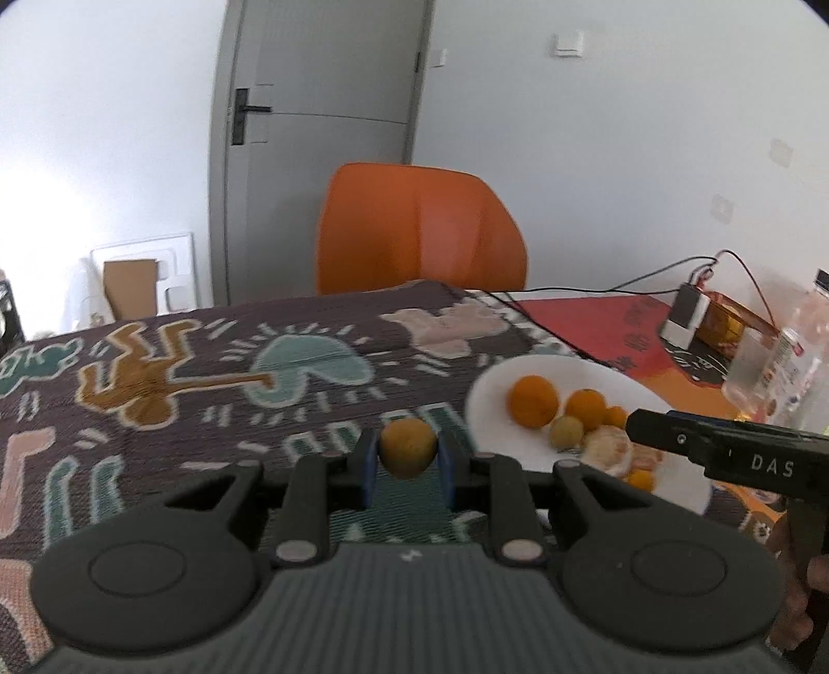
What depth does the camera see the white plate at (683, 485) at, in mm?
226 mm
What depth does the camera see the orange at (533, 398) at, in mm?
290 mm
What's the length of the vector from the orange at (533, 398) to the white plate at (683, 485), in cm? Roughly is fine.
14 cm
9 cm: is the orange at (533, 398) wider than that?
nope
